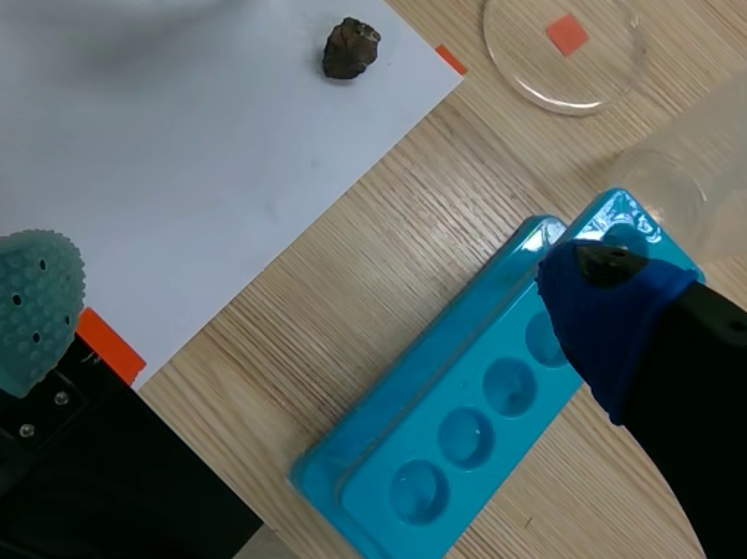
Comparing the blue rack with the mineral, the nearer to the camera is the blue rack.
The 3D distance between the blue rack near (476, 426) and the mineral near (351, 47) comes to 0.17 meters.
